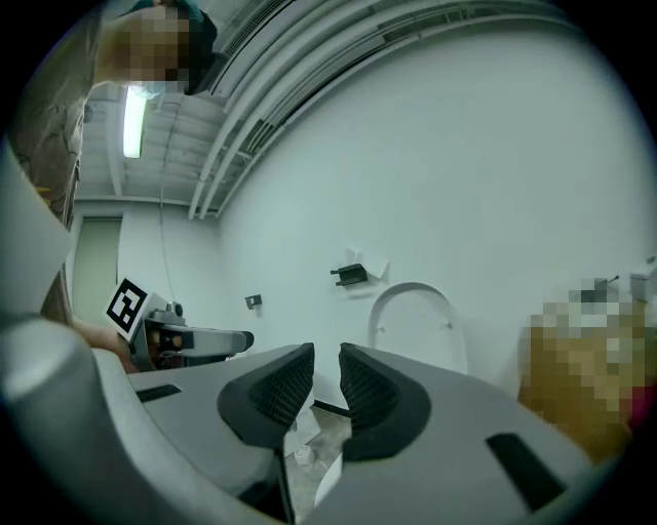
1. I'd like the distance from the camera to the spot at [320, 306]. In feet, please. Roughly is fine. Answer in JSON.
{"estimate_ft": 3}
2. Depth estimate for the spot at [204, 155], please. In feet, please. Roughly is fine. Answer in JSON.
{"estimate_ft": 5}
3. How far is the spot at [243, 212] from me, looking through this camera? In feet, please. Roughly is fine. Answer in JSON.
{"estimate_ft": 6}
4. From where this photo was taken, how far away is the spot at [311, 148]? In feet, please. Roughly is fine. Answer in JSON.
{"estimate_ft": 3}
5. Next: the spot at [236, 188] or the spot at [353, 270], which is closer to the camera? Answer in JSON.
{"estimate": "spot at [353, 270]"}
